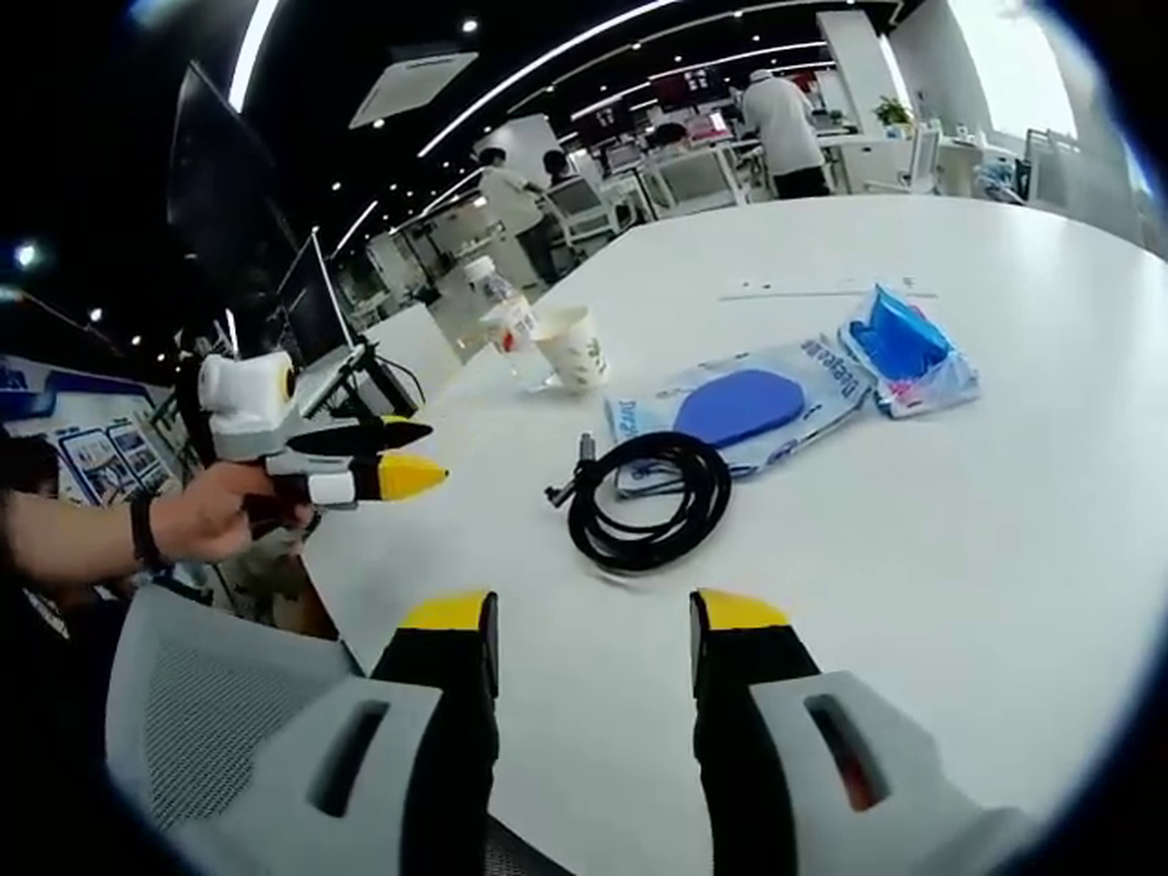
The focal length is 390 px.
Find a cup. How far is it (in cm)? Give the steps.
Position in the image: (566, 338)
Edge pixels: (544, 357), (598, 339)
Apparent span = √((598 - 544)² + (357 - 339)²) = 57 px
True span ≈ 5.8 cm
Distance = focal length · true span / apparent span = 390 · 5.8 / 57 = 39.7 cm
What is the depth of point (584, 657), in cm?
19.9
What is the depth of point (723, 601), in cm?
9.5
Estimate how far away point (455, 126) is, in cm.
369.6
